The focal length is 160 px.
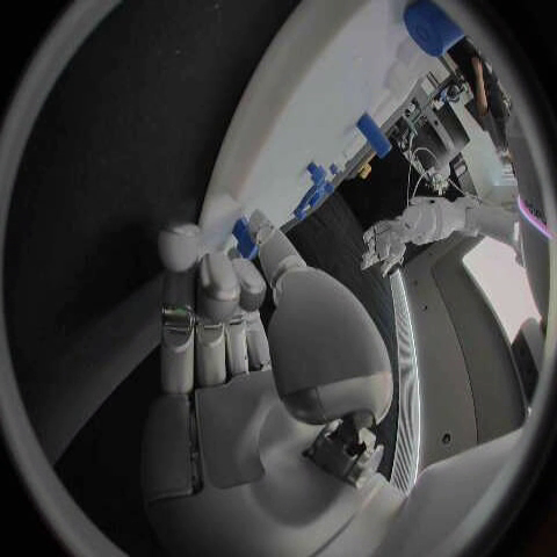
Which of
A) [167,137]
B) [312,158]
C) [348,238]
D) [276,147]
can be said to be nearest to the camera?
[167,137]

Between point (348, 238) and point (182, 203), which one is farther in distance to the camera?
point (348, 238)

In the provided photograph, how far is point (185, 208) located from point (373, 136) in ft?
0.526

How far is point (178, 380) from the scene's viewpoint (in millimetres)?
68

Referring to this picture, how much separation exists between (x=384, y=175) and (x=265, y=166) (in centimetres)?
314.0

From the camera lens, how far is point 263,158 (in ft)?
0.207

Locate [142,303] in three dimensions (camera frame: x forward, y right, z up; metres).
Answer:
(0.103, -0.110, -0.017)

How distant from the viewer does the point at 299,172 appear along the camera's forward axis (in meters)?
0.122

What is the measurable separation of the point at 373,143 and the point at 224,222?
144mm

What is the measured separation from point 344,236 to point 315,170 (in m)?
1.936

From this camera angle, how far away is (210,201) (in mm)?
79

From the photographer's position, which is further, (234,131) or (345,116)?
(345,116)

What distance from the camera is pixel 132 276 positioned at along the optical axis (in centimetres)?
7.5

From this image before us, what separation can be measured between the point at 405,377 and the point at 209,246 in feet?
7.718

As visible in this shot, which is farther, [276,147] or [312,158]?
[312,158]

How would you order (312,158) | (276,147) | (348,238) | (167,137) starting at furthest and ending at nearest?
(348,238) > (312,158) > (276,147) > (167,137)

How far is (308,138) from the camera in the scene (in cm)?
7.6

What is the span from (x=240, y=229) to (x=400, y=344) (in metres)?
2.623

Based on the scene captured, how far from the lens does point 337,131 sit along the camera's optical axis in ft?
0.320

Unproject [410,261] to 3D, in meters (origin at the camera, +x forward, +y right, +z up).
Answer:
(2.292, 2.580, 0.256)

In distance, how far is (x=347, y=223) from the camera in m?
2.128

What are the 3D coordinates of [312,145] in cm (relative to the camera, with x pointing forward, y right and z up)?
(9.0, 2.6, 7.2)

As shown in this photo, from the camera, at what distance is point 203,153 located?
60mm
